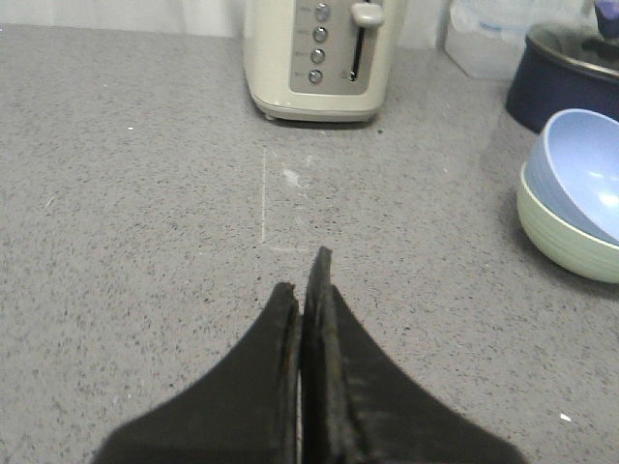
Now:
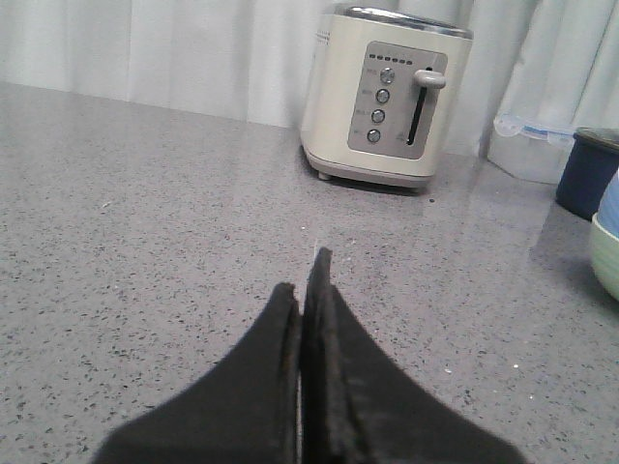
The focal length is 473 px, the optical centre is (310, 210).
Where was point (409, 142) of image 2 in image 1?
[353, 79]
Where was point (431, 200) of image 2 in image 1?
[380, 131]
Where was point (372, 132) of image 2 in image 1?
[314, 73]
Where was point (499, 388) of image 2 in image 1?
[417, 368]
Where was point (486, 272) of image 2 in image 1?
[423, 225]
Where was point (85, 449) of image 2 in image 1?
out of view
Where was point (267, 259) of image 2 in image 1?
[215, 249]
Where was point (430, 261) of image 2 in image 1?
[371, 222]
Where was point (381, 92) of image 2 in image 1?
[318, 30]
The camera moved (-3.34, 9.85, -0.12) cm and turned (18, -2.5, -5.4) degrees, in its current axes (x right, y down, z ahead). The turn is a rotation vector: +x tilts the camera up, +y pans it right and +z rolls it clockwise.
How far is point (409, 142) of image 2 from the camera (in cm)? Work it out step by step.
In image 1: (353, 79)
Lens distortion: small
With the camera's turn undone = (353, 79) rotated by (-18, 2.5, 5.4) degrees = (377, 236)
Parallax in y = 236 - 142 = 94 px
Pixels from centre = 236 - 210 = 26 px
Depth = (focal length * move down - pixels from centre * move ahead) / parallax = (473 * 9.85 - 26 * (-0.12)) / 94 = (4659.05 - (-3.12)) / 94 = 4662.17 / 94 = 49.6 cm
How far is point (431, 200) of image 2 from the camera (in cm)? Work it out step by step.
In image 1: (380, 131)
Lens distortion: small
With the camera's turn undone = (380, 131) rotated by (-18, 2.5, 5.4) degrees = (401, 289)
Parallax in y = 289 - 200 = 89 px
Pixels from centre = 289 - 210 = 79 px
Depth = (focal length * move down - pixels from centre * move ahead) / parallax = (473 * 9.85 - 79 * (-0.12)) / 89 = (4659.05 - (-9.48)) / 89 = 4668.53 / 89 = 52.5 cm
